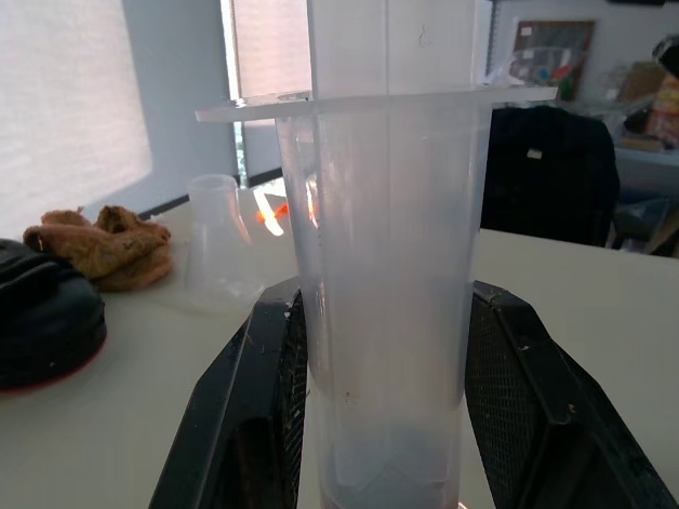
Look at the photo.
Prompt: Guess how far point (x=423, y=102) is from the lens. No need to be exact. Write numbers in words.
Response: sixty-eight millimetres

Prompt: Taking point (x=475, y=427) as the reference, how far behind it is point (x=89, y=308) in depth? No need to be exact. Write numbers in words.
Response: two hundred eighty-nine millimetres

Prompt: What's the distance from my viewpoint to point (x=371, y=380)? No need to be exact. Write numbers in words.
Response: eighty-six millimetres

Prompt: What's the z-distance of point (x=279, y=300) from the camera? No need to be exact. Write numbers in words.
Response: eighty millimetres

